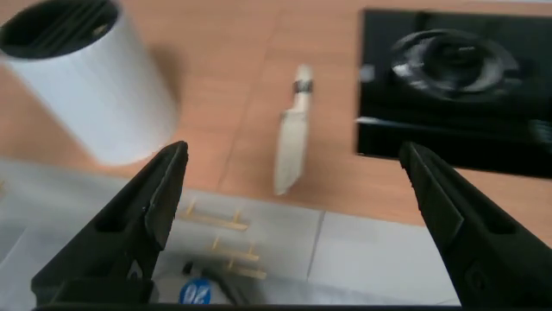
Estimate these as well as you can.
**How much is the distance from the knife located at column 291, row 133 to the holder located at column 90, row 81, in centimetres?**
27.8 cm

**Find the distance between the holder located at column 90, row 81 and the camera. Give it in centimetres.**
33.5 cm

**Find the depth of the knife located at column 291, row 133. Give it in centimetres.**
45.2 cm

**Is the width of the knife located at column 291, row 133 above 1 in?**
Yes

